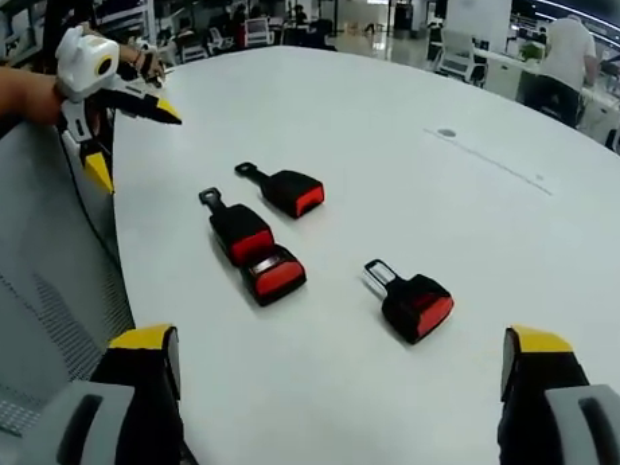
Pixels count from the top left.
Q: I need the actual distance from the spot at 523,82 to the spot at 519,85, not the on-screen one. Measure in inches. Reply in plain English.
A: The segment joining the spot at 523,82 and the spot at 519,85 has a length of 2.3 inches.
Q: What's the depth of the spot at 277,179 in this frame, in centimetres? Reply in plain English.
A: From where the picture was taken, the spot at 277,179 is about 36.9 centimetres away.
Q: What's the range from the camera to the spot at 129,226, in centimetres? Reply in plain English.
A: From the viewpoint of this photo, the spot at 129,226 is 34.8 centimetres away.
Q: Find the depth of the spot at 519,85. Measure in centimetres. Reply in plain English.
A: From the viewpoint of this photo, the spot at 519,85 is 196.6 centimetres away.
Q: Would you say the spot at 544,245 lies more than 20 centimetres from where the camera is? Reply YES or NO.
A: YES.
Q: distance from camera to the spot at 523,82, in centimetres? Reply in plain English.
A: The distance from the camera to the spot at 523,82 is 191.1 centimetres.
